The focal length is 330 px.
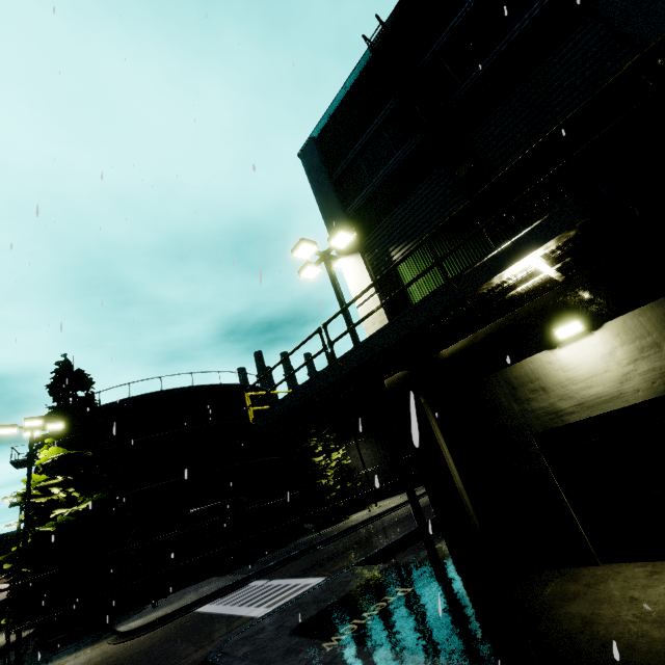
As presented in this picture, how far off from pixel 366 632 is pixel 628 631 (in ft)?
14.4

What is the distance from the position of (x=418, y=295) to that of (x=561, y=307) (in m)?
3.43

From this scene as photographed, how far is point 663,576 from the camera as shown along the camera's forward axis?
514cm

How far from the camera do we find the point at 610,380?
20.1ft

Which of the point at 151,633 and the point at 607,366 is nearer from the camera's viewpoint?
the point at 607,366

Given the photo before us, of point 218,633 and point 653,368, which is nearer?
point 653,368

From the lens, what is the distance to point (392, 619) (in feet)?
21.9

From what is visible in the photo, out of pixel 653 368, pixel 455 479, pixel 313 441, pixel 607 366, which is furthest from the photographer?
pixel 313 441

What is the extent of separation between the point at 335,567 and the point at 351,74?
18599 millimetres

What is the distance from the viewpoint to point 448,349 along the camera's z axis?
853cm

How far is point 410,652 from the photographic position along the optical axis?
5363mm

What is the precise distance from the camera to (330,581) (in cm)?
1074

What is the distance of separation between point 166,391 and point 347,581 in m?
18.8

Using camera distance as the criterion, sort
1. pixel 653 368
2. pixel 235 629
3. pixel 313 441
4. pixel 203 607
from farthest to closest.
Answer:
pixel 313 441
pixel 203 607
pixel 235 629
pixel 653 368

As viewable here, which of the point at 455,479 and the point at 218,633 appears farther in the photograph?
the point at 218,633

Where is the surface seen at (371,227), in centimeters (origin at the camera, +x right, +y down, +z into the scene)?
(126, -341, 1075)

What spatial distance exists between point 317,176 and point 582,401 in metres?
11.0

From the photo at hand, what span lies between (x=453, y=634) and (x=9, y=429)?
68.9 feet

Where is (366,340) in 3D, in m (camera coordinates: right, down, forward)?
(0.67, 0.15, 6.58)

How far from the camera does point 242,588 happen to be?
15.3 metres

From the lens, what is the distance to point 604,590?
528 cm

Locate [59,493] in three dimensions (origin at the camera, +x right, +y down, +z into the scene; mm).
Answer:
(-13804, 8125, 16828)

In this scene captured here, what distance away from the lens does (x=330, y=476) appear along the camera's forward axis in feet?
98.2
